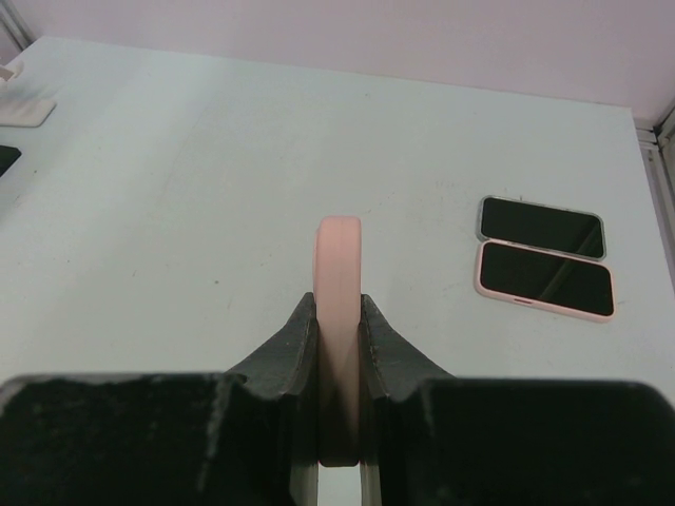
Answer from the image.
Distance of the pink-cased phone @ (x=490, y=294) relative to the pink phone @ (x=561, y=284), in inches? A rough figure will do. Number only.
3
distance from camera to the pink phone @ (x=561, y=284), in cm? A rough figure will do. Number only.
47
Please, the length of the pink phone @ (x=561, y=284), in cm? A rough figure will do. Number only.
15
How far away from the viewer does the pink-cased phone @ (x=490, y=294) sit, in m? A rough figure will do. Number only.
0.46
